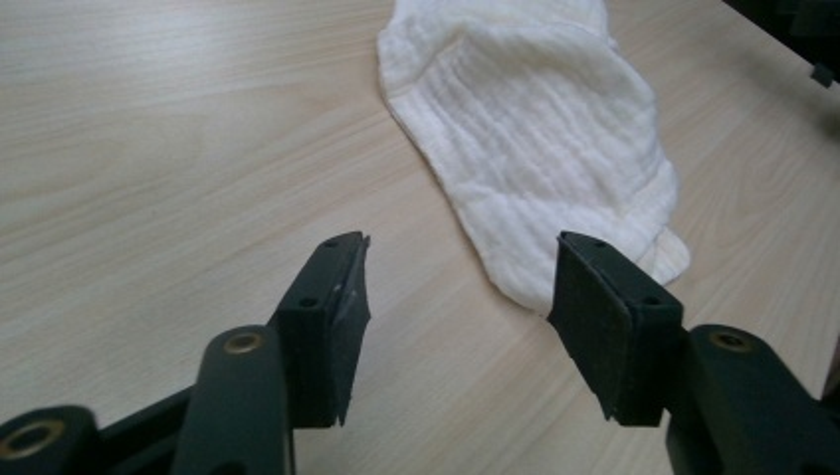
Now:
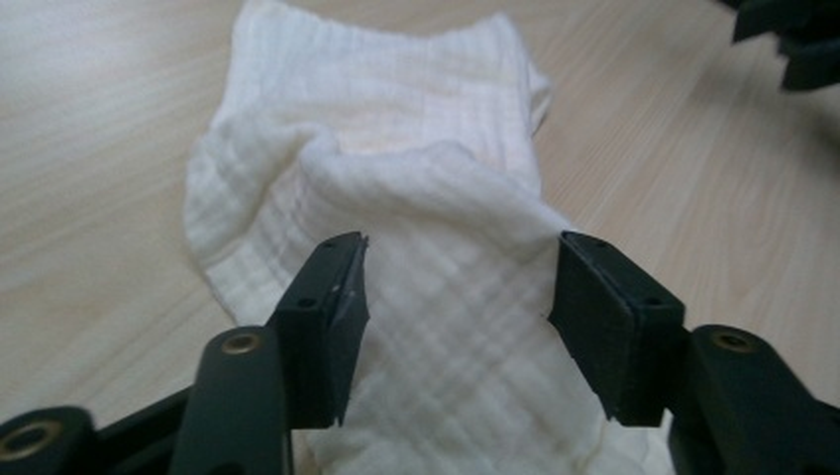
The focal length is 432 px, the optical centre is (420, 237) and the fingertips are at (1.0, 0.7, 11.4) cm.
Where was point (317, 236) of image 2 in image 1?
[471, 81]
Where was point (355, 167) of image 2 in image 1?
[506, 30]
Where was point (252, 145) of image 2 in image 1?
[435, 23]
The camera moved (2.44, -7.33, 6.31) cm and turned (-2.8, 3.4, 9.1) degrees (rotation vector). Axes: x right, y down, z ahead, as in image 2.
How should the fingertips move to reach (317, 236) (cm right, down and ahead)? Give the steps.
In image 1: (471, 81)
Lens distortion: small
With the camera's turn undone = (471, 81) rotated by (2.8, -3.4, -9.1) degrees = (419, 53)
Shift in y = 53 - 236 = -183 px
Pixels from centre = 53 - 237 = -184 px
Depth = (focal length * move down - pixels from centre * move ahead) / shift = (432 * (-7.33) - (-184) * 6.31) / (-183) = (-3166.56 - (-1161.04)) / (-183) = -2005.52 / (-183) = 11.0 cm
Right of the camera = (x - centre x) * depth / focal length = (317 - 420) * 11.0 / 432 = -2.6 cm
Down from the camera = (y - centre y) * depth / focal length = (236 - 237) * 11.0 / 432 = 0.0 cm
From the fingertips = (right, down, depth) - fingertips = (-2.6, 0.0, 11.0) - (1.0, 0.7, 11.4) = (-3.6, -0.7, -0.4) cm
Between the fingers? maybe
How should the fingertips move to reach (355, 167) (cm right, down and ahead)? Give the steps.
In image 1: (506, 30)
Lens distortion: small
With the camera's turn undone = (506, 30) rotated by (2.8, -3.4, -9.1) degrees = (446, -4)
Shift in y = -4 - 167 = -171 px
Pixels from centre = -4 - 237 = -241 px
Depth = (focal length * move down - pixels from centre * move ahead) / shift = (432 * (-7.33) - (-241) * 6.31) / (-171) = (-3166.56 - (-1520.71)) / (-171) = -1645.85 / (-171) = 9.6 cm
Right of the camera = (x - centre x) * depth / focal length = (355 - 420) * 9.6 / 432 = -1.4 cm
Down from the camera = (y - centre y) * depth / focal length = (167 - 237) * 9.6 / 432 = -1.6 cm
From the fingertips = (right, down, depth) - fingertips = (-1.4, -1.6, 9.6) - (1.0, 0.7, 11.4) = (-2.4, -2.3, -1.8) cm
Between the fingers? no
